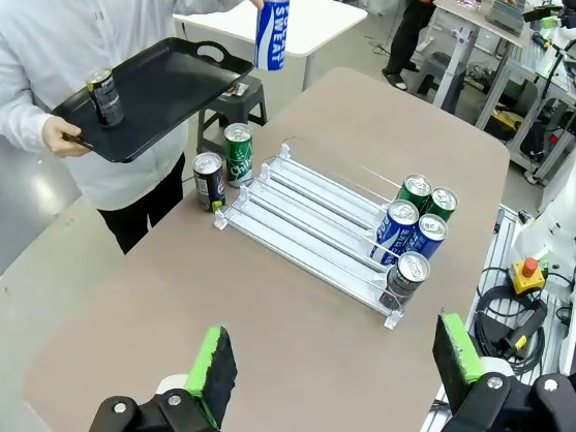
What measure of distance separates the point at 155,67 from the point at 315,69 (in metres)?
2.309

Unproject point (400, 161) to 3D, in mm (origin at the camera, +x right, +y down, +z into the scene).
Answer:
(269, -131, 864)

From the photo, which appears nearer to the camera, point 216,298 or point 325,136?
point 216,298

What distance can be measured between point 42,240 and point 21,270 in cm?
20.1

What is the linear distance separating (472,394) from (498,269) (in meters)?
0.947

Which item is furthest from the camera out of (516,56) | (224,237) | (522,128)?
(522,128)

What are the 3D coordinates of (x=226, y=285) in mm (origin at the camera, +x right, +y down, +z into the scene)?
(-106, 120, 634)

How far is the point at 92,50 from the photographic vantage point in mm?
632

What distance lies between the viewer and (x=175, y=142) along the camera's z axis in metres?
0.995

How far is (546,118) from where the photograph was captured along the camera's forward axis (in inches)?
87.09

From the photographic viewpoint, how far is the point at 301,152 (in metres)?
0.847

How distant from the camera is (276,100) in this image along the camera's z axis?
2.459 meters

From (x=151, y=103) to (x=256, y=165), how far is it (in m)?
0.263

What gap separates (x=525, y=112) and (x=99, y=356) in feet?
9.953

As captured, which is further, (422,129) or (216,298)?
(422,129)

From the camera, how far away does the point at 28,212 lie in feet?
5.756

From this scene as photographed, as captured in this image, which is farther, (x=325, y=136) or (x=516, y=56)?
(x=516, y=56)

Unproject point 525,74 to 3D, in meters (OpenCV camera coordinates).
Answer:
(1.399, -0.852, 1.799)

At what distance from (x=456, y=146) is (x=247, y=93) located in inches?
44.71

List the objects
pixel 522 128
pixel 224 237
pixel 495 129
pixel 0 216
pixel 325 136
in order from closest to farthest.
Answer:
pixel 224 237, pixel 325 136, pixel 0 216, pixel 522 128, pixel 495 129

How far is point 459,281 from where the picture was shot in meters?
0.680

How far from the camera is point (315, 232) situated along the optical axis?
2.340 ft

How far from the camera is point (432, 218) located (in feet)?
1.903
